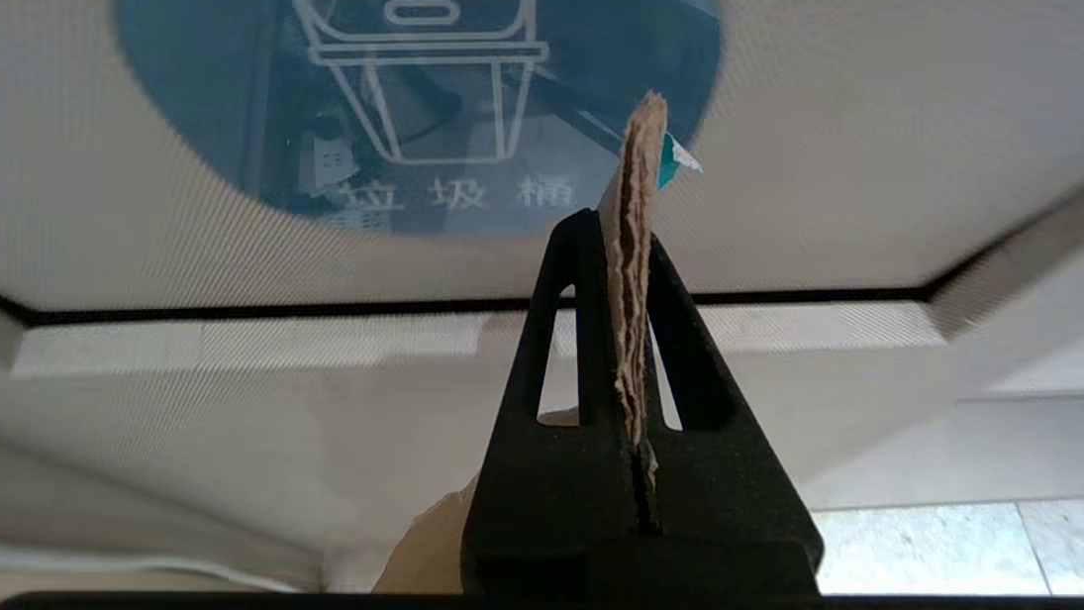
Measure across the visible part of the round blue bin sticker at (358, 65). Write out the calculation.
Actual size ≈ 11.0 cm
Edge pixels: (128, 65), (719, 65)
Size in pixels = 719 − 128 = 591 px
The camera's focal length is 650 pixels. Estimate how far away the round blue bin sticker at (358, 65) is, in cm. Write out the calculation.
Distance from the camera = focal length × actual size / size in pixels = 650 × 11.0 / 591 = 12.1 cm
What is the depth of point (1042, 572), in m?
0.725
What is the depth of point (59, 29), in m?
0.105
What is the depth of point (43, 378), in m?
0.205
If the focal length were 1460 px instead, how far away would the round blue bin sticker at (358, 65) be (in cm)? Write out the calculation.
Distance from the camera = focal length × actual size / size in pixels = 1460 × 11.0 / 591 = 27.2 cm
